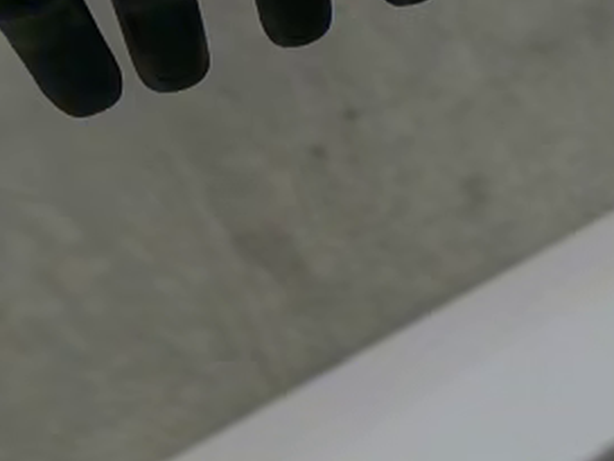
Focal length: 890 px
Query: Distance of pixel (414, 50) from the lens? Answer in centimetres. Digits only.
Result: 71.6
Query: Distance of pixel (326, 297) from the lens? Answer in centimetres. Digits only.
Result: 67.8
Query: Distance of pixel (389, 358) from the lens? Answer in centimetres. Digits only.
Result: 63.6
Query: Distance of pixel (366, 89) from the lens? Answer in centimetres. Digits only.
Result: 70.0
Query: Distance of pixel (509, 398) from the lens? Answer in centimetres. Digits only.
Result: 46.7
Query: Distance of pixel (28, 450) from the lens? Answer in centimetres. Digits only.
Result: 59.8
